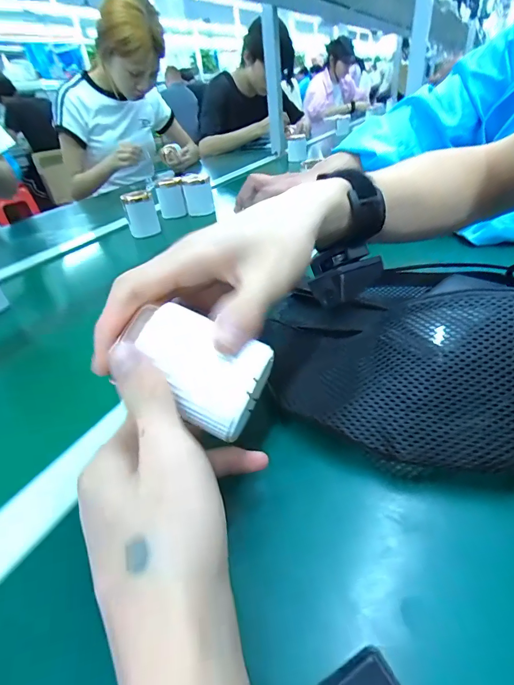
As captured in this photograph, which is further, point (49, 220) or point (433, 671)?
point (49, 220)

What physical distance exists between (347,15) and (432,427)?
184.4cm

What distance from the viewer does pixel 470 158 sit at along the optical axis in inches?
11.53

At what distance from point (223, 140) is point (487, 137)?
107.3 centimetres

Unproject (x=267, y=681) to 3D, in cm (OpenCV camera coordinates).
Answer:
(0.5, 15.3, 15.9)

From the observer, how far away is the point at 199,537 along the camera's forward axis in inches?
5.17

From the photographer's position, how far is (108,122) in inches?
41.95

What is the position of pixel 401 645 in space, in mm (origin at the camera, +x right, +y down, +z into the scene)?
(74, 156, 181)

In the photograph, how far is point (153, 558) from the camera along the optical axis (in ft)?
0.404

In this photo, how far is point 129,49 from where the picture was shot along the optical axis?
0.903 metres

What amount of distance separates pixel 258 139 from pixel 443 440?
4.940ft

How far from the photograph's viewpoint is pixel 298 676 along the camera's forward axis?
16.3 cm

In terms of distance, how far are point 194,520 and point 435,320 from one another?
211 mm

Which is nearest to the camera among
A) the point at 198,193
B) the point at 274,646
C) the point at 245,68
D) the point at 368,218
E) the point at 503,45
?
the point at 274,646

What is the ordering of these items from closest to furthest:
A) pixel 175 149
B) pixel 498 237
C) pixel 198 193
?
pixel 498 237 → pixel 198 193 → pixel 175 149

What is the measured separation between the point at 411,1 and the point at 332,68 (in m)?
0.624

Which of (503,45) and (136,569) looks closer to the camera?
(136,569)

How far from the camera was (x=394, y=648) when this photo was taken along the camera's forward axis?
180mm

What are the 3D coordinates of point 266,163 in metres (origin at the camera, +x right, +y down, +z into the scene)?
(0.031, -0.594, 1.169)

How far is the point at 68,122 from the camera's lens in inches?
39.89

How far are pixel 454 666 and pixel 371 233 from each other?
262 mm

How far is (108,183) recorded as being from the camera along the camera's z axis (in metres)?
1.131

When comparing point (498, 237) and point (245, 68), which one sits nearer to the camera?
point (498, 237)
